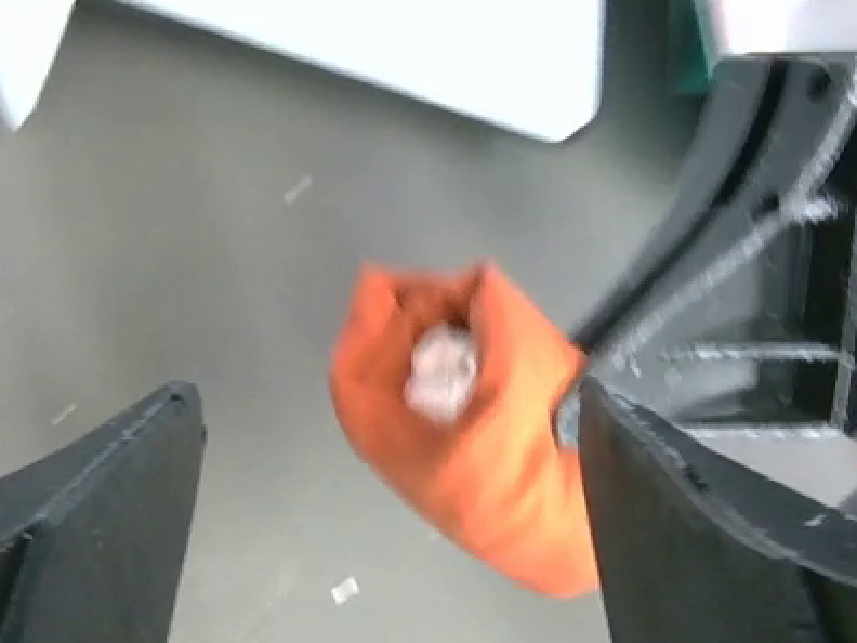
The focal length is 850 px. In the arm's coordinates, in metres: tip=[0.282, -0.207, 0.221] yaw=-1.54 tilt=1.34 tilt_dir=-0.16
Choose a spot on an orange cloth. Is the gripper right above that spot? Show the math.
Orange cloth: pixel (492, 483)
Going straight down, the gripper lands at: (40, 524)
Error right in the image ≈ 0.053 m
Error up in the image ≈ -0.005 m (measured parallel to the ground, though from here the point appears above the landing spot)
Image right, in the arm's axes = (cos(yaw), sin(yaw)) = (cos(-1.54), sin(-1.54)) = (0.031, -1.000)
Image up, in the arm's axes = (-sin(yaw), cos(yaw)) = (1.000, 0.031)
Move = error right * image right + error up * image up = 0.053 * (0.031, -1.000) + (-0.005) * (1.000, 0.031) = (-0.003, -0.053) m
New position = tip + move = (0.282, -0.207) + (-0.003, -0.053) = (0.279, -0.260) m
Distance to move = sqrt((-0.003)^2 + (-0.053)^2) = 0.053 m
Lined up (within 0.02 m)? 0.053 >= 0.02, so no
